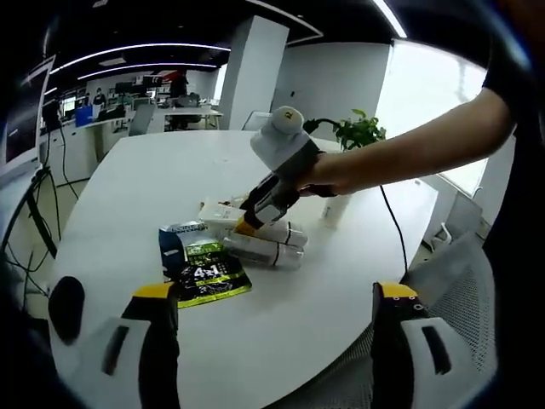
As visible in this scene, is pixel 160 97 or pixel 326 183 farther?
pixel 160 97

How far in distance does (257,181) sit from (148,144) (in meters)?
0.593

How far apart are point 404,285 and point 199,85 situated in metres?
7.039

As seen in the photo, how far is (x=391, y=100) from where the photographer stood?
6.181 feet

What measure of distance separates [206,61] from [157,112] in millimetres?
4611

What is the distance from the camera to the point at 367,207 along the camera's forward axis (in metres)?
0.519

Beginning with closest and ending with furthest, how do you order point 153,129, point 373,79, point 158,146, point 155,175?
point 155,175
point 158,146
point 153,129
point 373,79

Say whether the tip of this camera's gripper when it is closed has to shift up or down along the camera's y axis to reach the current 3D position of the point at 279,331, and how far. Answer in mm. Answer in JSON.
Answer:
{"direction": "down", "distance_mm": 103}

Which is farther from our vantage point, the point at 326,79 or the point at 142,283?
the point at 326,79

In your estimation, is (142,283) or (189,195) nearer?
(142,283)

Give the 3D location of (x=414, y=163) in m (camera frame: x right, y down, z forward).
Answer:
(0.161, -0.047, 0.160)

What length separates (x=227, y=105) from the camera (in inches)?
104.38

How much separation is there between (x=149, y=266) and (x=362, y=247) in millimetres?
395

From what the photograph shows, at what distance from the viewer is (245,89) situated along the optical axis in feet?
8.194

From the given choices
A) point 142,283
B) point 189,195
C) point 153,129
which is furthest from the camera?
point 153,129

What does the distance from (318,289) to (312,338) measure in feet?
0.268

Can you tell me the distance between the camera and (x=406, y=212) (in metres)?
0.566

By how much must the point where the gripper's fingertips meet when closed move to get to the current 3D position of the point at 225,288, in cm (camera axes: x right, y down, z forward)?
(-6.5, 6.1, 8.8)

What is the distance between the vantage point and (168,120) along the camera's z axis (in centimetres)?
260.1

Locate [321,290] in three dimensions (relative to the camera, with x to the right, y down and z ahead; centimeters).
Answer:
(6.7, 13.0, 24.0)

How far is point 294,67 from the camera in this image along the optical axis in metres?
3.058

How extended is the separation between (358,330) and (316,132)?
3.261m

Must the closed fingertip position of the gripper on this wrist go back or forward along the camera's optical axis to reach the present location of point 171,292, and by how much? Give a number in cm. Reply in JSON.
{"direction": "back", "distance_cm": 4.0}

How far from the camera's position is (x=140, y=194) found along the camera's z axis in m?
0.339

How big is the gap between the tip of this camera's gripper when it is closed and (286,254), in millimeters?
139

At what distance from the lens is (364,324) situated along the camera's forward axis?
0.192 m

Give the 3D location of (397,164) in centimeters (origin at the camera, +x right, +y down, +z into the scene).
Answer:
(14.1, -4.6, 17.2)
